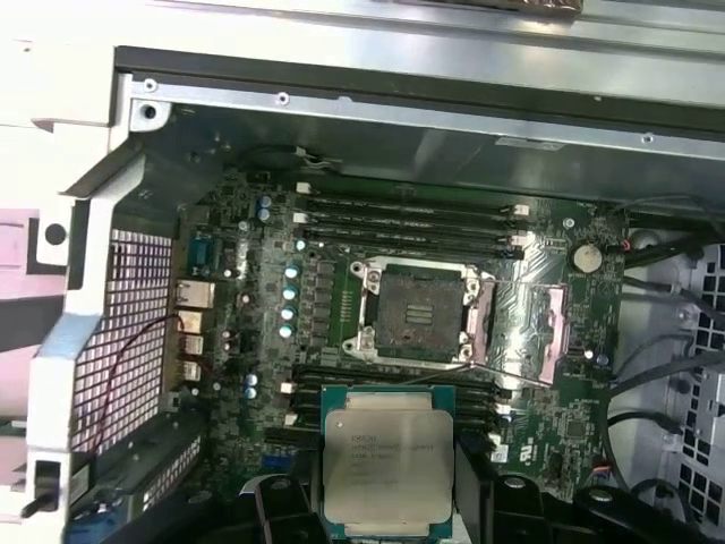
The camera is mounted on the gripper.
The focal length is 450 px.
does the black-framed socket seen at (414, 309) sit further than 20 cm away from the lens
A. Yes
B. No
-> A
Okay, the surface at (93, 149) versus the surface at (128, 285): which one's closer to the camera?
A. the surface at (93, 149)
B. the surface at (128, 285)
-> A
Could you estimate how far the surface at (49, 19) is from the camera?
A. 134.3 cm
B. 52.5 cm
C. 84.0 cm
D. 32.8 cm
-> D
How distant is the black-framed socket seen at (414, 309) from the surface at (676, 459)?
A. 46.7 cm
B. 23.2 cm
-> B
Quick one: the surface at (94, 103) or the surface at (663, 319), which is farther out from the camera?
A. the surface at (663, 319)
B. the surface at (94, 103)
-> A
